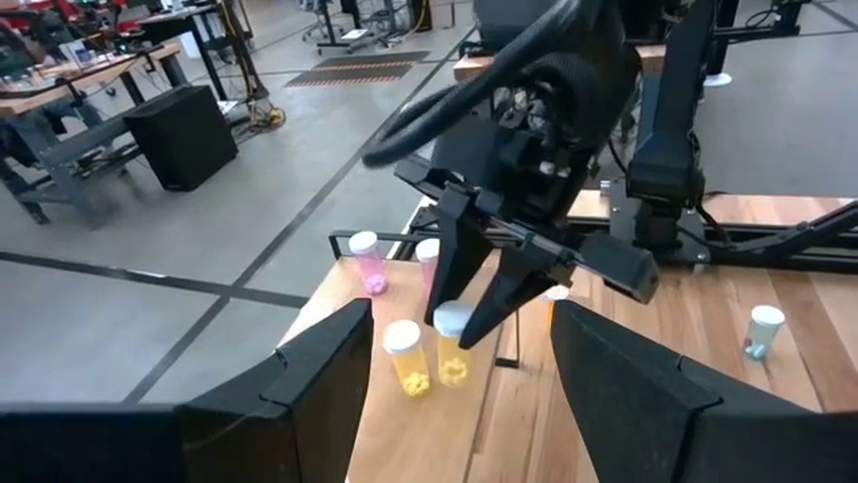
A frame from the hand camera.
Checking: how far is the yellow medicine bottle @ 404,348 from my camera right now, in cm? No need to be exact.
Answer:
I'd estimate 30 cm.
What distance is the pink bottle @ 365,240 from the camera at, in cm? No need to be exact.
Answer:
The pink bottle @ 365,240 sits about 40 cm away.
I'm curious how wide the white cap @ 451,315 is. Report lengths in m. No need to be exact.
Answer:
Somewhere near 0.02 m.
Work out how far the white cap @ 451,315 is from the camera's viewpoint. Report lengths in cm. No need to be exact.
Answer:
I'd estimate 27 cm.
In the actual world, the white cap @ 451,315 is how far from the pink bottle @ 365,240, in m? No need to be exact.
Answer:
0.16 m
